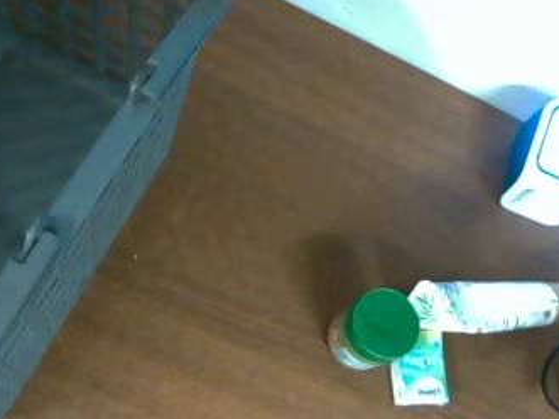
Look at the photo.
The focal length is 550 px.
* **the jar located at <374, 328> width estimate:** 63 millimeters.
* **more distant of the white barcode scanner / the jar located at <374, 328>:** The white barcode scanner.
